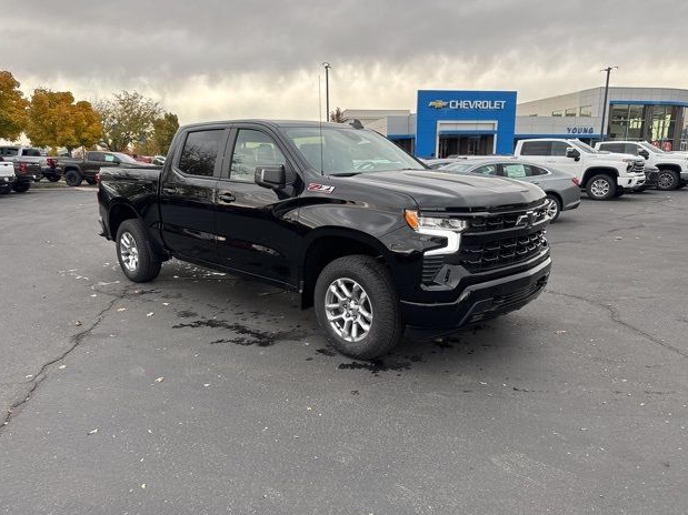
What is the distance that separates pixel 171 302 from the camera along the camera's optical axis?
594cm

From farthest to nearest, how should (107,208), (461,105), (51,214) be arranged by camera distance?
(461,105) → (51,214) → (107,208)

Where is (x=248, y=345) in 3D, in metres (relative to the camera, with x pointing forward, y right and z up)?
(4.61, -0.85, -0.78)

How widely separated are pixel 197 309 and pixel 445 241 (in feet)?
10.2

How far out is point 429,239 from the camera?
3.71 m

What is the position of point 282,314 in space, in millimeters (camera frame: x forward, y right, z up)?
(5494, -644, -603)

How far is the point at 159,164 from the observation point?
743cm

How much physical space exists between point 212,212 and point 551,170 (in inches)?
366

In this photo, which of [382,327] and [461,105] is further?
[461,105]

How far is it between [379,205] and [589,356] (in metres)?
2.19

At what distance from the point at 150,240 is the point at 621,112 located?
66917mm

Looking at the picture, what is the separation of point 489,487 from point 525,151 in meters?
16.1

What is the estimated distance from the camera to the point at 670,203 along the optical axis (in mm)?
16174

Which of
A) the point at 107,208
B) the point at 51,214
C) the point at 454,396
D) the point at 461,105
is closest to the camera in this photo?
the point at 454,396

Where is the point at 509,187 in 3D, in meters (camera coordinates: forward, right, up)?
(4.26, 1.35, 0.58)

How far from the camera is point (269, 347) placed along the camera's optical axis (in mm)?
4568

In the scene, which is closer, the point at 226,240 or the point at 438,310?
the point at 438,310

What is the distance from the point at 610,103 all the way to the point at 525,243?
6532 cm

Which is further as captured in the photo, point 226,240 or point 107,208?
point 107,208

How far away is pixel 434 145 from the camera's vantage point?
45495 mm

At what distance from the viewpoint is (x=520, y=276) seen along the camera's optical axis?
407cm

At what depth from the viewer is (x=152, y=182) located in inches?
241

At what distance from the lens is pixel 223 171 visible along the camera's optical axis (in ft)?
17.1
